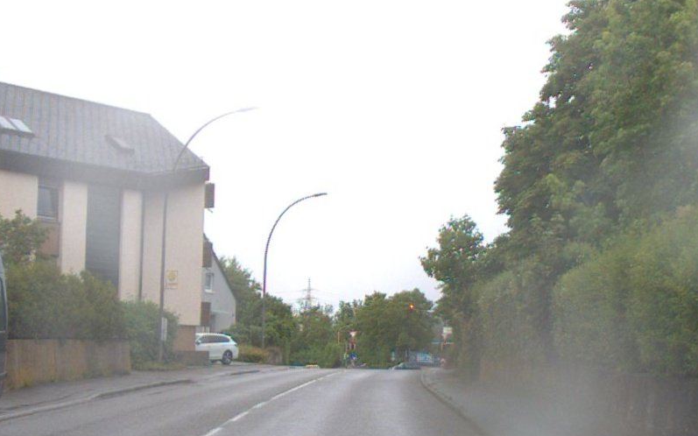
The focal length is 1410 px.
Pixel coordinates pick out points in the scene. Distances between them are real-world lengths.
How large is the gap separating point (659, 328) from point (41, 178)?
143ft

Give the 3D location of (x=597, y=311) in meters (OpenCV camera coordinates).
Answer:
(3.60, 1.29, 20.37)

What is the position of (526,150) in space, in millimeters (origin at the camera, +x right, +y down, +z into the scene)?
(5467, -1986, 43722)

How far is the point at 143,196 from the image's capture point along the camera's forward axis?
6126 cm

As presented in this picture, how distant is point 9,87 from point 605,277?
46.5 meters

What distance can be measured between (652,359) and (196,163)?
164 feet

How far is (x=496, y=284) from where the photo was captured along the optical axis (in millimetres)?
35593

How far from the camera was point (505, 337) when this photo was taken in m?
34.7

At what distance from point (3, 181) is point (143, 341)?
8.02 meters

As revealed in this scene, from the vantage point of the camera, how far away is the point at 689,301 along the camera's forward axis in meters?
14.9

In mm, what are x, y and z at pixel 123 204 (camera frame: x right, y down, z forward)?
(-9597, -522, 60368)

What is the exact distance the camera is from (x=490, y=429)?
66.4ft

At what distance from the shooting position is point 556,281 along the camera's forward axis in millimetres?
26303

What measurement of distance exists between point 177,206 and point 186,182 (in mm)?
1267

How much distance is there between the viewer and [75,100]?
6530 centimetres

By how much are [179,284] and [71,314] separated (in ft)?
60.2

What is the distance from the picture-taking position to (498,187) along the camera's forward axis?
1717 inches

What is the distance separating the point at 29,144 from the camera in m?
57.5
